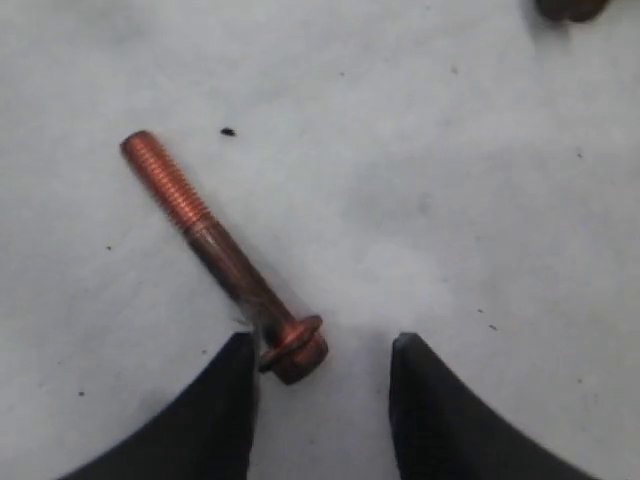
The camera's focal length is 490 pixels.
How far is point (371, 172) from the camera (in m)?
0.13
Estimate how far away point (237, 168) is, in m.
0.13
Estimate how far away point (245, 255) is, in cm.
12.7
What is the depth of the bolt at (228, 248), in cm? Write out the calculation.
Real size ≈ 7.1 cm
Edge pixels: (162, 145), (309, 373)
Size in the image = sqrt((309 - 162)^2 + (373 - 145)^2) = 271 px
Depth = focal length * real size / size in the image = 490 * 7.1 / 271 = 12.8 cm
